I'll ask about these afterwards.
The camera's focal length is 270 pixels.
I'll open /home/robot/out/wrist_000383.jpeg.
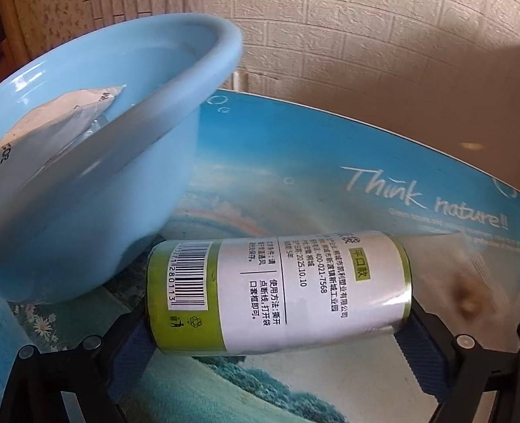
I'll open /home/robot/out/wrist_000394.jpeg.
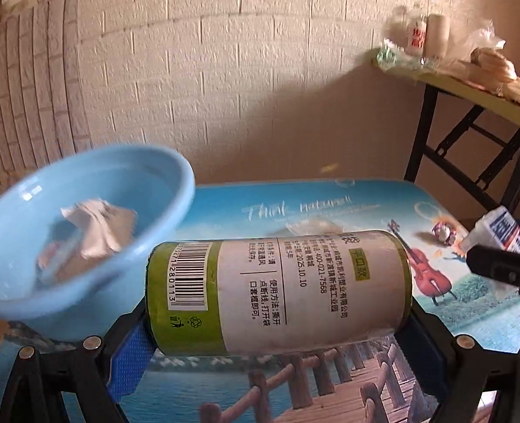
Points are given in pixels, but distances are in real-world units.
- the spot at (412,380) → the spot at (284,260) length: 6.5 inches.
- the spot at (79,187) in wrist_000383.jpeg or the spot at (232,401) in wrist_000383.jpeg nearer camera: The spot at (79,187) in wrist_000383.jpeg.
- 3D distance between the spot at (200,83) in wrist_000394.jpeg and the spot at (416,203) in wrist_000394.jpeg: 24.4 inches.
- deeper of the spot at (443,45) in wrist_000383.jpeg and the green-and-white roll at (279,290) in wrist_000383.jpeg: The spot at (443,45) in wrist_000383.jpeg.
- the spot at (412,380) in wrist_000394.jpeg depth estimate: 5.9 inches.
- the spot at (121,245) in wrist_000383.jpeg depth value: 4.1 inches.
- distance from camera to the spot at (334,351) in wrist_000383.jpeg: 4.3 inches.
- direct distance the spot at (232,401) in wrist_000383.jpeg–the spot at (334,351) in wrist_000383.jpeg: 2.1 inches.
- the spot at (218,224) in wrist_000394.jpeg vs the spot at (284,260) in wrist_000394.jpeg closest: The spot at (284,260) in wrist_000394.jpeg.
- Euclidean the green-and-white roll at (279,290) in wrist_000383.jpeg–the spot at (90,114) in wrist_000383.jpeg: 5.1 inches.
